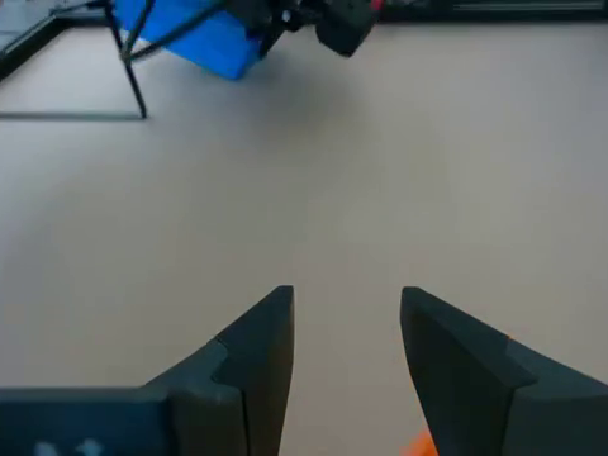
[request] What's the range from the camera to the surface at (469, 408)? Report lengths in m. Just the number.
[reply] 0.069
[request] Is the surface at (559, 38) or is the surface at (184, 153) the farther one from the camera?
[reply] surface at (559, 38)
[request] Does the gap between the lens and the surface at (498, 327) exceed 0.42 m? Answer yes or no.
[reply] No.
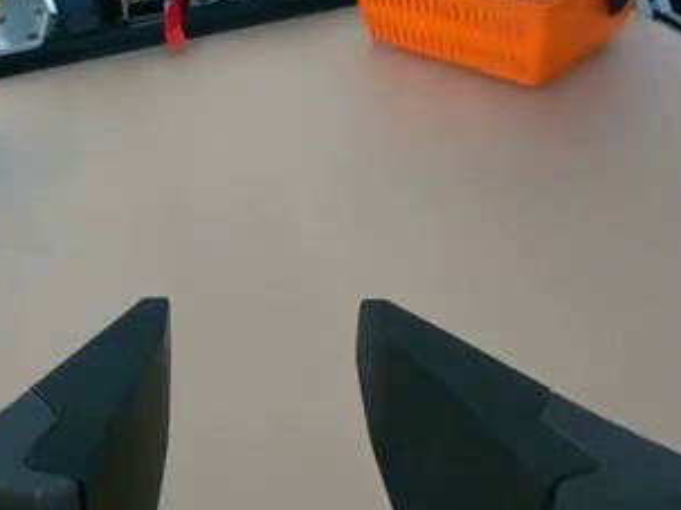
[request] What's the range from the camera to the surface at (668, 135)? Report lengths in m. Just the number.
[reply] 0.430
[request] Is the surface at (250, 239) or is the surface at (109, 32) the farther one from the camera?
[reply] surface at (109, 32)
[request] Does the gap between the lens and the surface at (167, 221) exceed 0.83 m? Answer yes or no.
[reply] No.
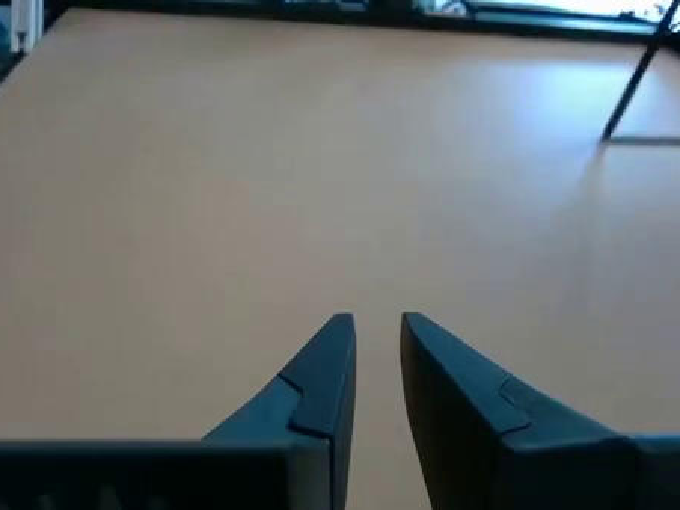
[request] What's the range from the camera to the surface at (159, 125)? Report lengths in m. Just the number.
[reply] 0.376
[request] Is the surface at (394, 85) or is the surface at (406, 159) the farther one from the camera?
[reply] surface at (394, 85)
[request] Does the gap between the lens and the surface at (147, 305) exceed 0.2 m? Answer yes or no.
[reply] Yes.
